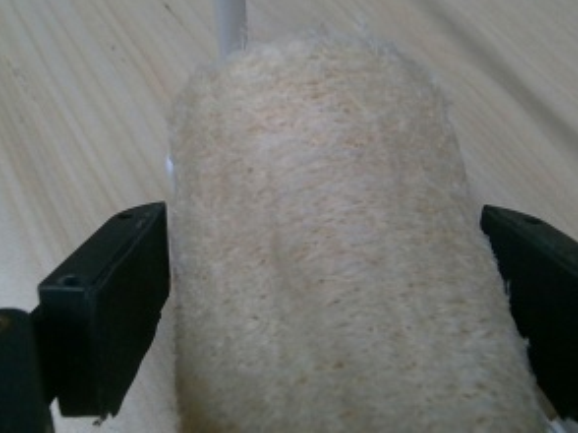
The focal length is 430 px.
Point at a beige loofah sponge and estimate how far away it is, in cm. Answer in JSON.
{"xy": [346, 331], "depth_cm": 6.1}
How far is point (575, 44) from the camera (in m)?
0.166
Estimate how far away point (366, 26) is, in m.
0.166
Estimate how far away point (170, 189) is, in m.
0.134
